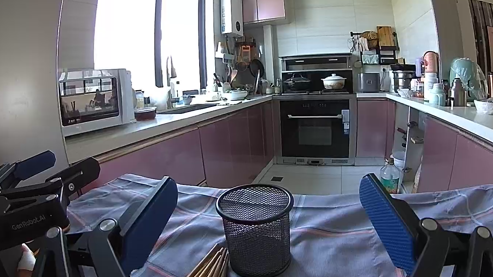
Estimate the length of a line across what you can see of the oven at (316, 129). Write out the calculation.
Real size ≈ 87.0 cm
Edges: (275, 129), (355, 129)
Size in pixels = 355 - 275 = 80 px
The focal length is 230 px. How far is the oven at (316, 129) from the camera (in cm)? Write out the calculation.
Distance from the camera = focal length · real size / size in pixels = 230 · 87.0 / 80 = 250.1 cm
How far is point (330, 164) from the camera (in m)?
2.354
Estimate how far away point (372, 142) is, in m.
2.173
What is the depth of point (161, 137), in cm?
87.9
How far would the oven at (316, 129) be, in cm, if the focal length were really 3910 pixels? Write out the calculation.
Distance from the camera = focal length · real size / size in pixels = 3910 · 87.0 / 80 = 4252.1 cm
